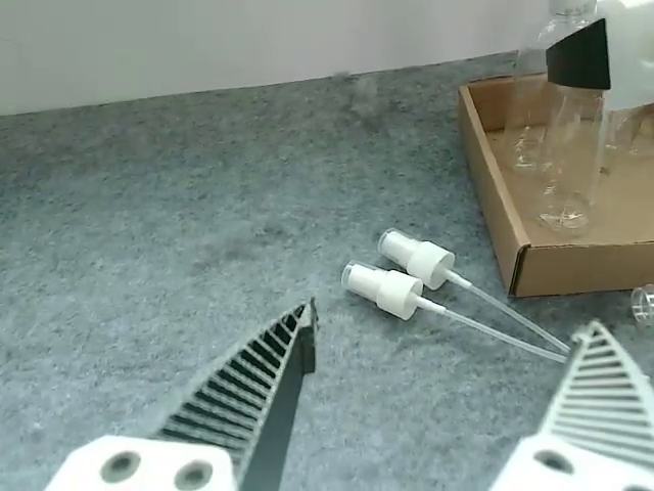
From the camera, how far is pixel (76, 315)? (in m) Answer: 0.286m
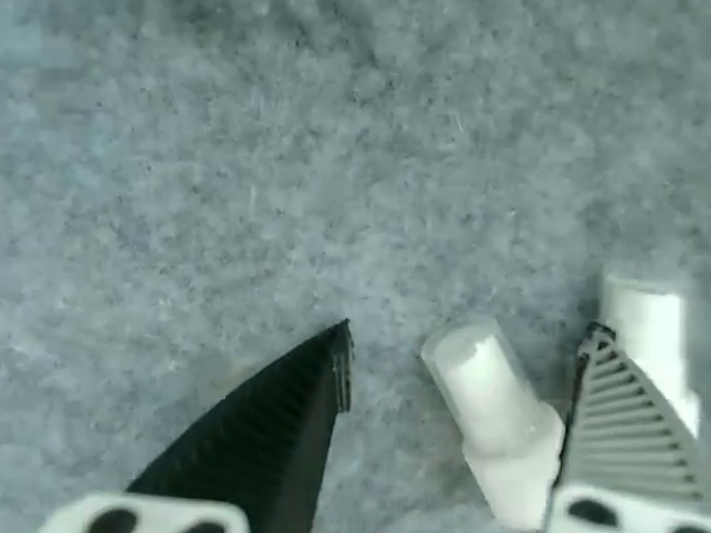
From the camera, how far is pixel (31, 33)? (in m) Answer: 0.112m
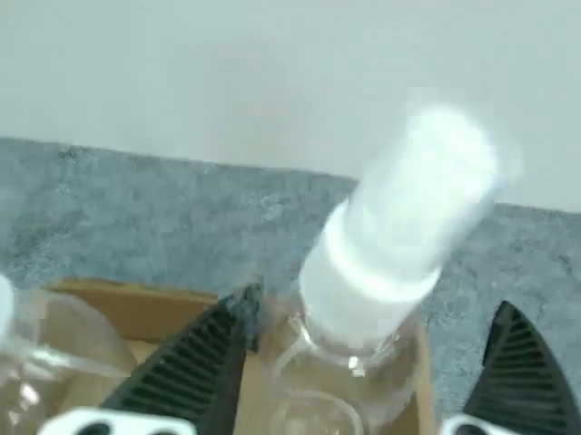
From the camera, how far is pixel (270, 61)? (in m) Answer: 0.211m
